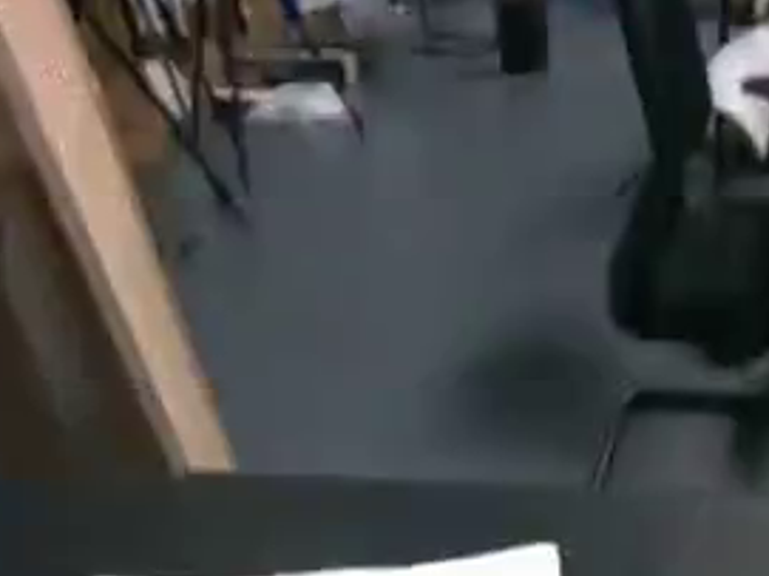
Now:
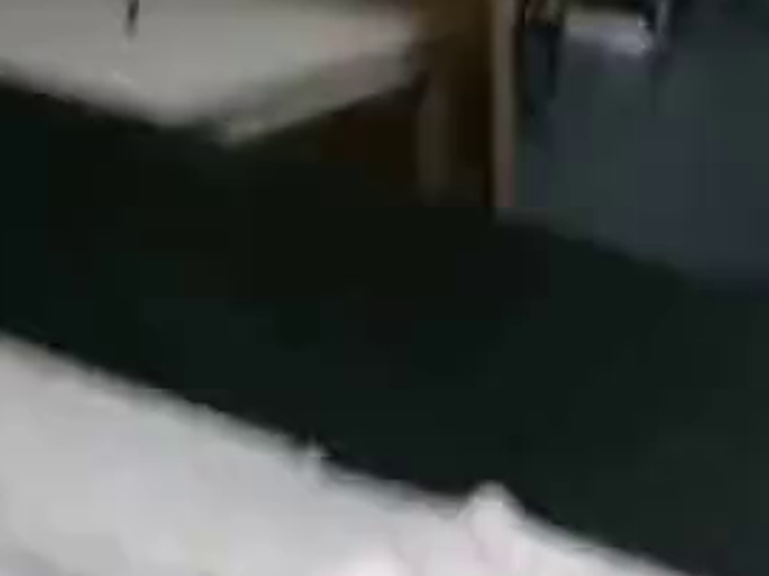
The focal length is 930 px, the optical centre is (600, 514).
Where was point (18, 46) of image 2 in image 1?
out of view
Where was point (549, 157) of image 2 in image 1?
[260, 248]
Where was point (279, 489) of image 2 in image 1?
out of view
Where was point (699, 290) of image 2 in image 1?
[294, 523]
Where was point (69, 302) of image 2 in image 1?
out of view
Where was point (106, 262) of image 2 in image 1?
out of view
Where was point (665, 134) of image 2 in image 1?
[381, 192]
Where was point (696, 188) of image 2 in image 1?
[427, 241]
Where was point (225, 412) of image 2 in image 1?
out of view
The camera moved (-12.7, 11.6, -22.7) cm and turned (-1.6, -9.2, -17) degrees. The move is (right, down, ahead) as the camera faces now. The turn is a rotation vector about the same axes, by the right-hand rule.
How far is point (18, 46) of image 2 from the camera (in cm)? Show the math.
Match in image 1: out of view, so can't triangulate
Estimated depth ≈ 95.6 cm
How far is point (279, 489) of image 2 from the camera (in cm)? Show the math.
Match in image 1: out of view, so can't triangulate
Estimated depth ≈ 41.7 cm
